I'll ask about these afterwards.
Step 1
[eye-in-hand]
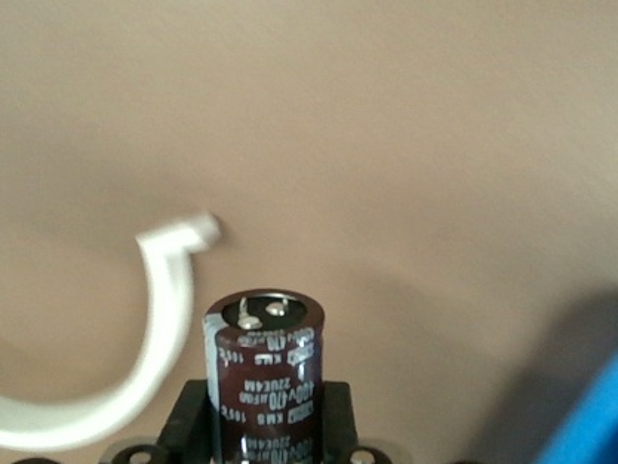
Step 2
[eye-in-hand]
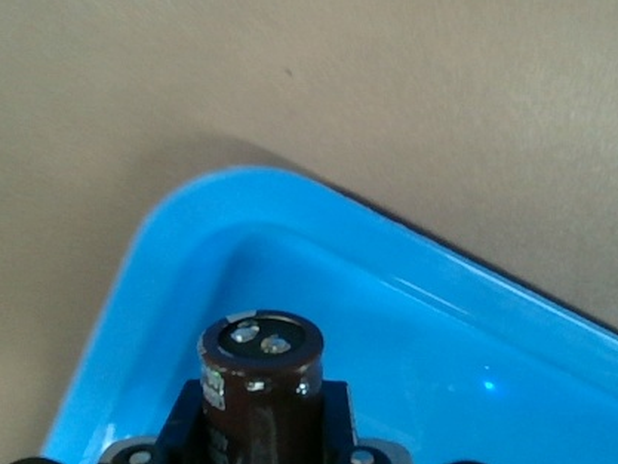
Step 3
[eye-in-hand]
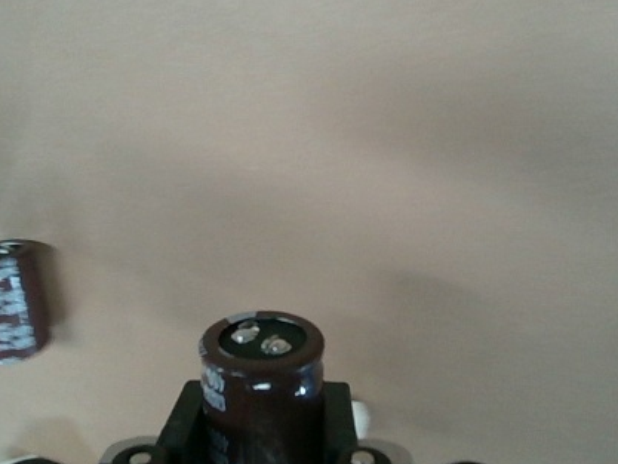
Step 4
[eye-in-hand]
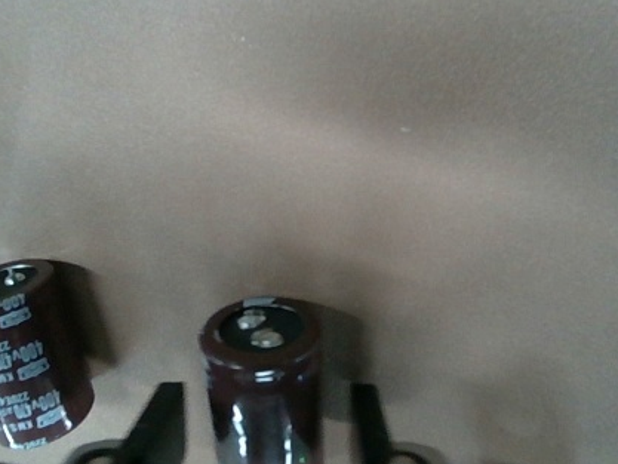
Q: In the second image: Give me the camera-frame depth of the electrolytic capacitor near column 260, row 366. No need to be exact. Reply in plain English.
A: 5 inches or so.
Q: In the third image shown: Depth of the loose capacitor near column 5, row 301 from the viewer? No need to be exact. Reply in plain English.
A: Maybe 9 inches.
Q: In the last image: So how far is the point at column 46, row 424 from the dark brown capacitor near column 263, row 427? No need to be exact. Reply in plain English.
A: Around 3 inches.
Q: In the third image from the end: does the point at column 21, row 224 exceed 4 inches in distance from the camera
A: yes
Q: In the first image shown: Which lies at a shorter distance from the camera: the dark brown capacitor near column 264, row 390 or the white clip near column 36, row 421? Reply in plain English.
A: The dark brown capacitor is closest.
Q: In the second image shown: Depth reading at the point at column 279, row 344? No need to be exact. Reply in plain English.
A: I'd say 6 inches.
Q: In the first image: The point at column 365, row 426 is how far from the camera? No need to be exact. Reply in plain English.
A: The camera is 11 inches from the point at column 365, row 426.
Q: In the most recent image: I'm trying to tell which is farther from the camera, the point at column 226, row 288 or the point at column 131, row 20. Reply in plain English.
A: The point at column 226, row 288 is further.
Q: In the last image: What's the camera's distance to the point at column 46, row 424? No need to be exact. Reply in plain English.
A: The point at column 46, row 424 sits about 6 inches away.
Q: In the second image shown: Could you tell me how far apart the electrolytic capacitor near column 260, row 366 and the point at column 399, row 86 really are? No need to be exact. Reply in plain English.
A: Roughly 4 inches.
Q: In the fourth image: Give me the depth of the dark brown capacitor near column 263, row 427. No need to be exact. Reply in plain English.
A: It's about 5 inches away.
